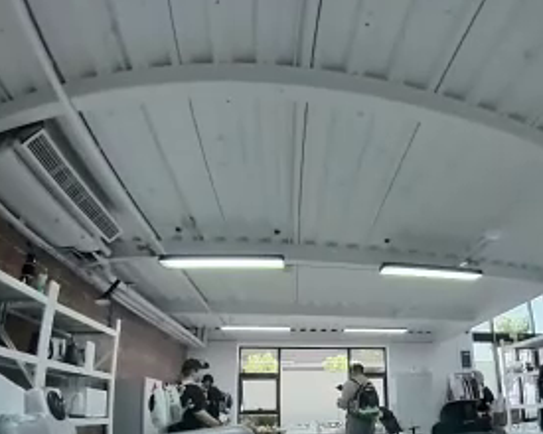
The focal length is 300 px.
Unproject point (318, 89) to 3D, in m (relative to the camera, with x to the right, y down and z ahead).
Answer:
(0.213, -0.668, 1.635)

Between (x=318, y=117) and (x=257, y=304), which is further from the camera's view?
(x=257, y=304)

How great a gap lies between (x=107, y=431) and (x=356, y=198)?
292.1cm

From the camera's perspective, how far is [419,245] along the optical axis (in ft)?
9.673

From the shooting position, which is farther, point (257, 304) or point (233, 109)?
point (257, 304)

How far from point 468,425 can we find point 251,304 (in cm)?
338.0

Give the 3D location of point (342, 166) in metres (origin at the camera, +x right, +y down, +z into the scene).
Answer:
(0.505, -0.388, 2.299)

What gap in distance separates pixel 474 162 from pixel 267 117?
1.482 metres

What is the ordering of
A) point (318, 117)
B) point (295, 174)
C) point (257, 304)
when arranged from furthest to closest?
point (257, 304) > point (295, 174) > point (318, 117)

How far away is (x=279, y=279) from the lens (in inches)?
146.58

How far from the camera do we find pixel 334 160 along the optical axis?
227.1 centimetres

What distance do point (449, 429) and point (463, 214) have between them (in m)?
1.918

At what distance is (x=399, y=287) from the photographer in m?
3.610

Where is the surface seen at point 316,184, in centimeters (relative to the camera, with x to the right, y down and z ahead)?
(34.8, -26.4, 249.3)

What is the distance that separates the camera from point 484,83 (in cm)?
154.0

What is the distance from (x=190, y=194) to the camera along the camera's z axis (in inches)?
107.10

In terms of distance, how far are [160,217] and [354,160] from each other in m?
1.822

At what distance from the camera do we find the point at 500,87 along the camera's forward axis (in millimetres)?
1517

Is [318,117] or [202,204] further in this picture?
[202,204]

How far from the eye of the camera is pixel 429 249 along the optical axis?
297.3 centimetres

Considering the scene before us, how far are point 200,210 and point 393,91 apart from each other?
1.882 metres

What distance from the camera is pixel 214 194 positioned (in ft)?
8.855

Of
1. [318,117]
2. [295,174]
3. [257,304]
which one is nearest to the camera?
[318,117]
